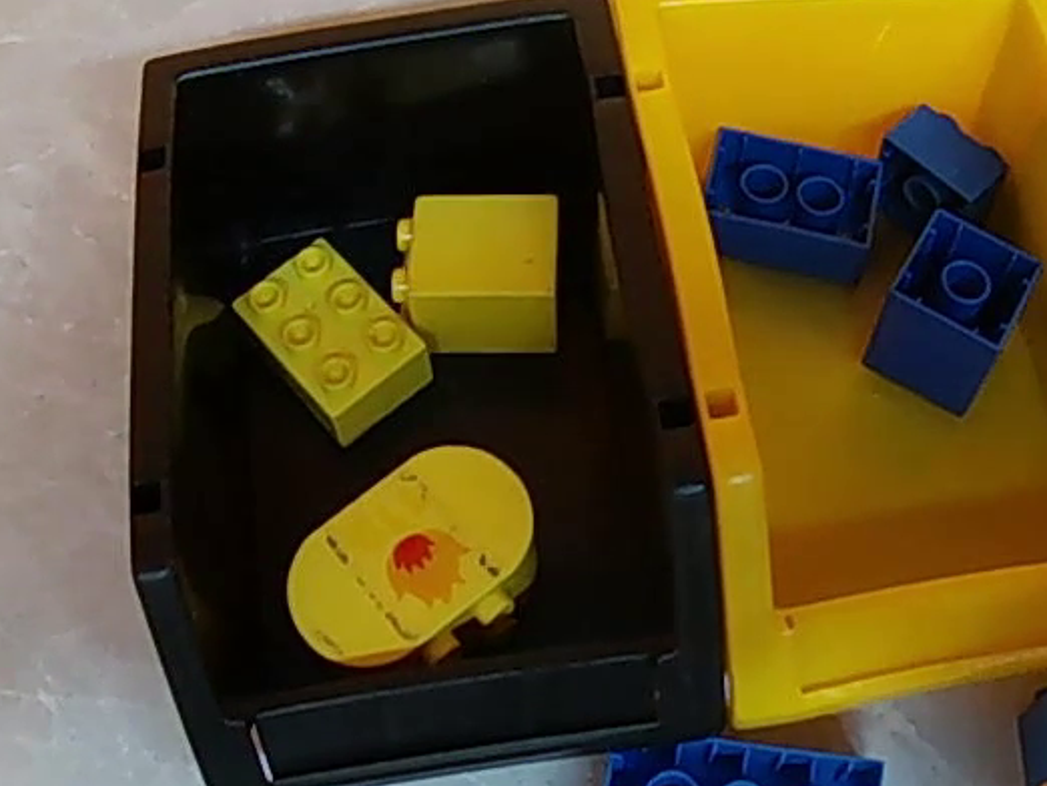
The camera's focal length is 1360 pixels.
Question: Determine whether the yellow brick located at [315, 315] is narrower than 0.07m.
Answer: Yes.

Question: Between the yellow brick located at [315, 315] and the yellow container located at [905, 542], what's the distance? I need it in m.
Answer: 0.167m.

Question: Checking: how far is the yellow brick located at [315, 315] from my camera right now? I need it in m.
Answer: 0.350m.

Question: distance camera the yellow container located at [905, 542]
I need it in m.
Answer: 0.351m.

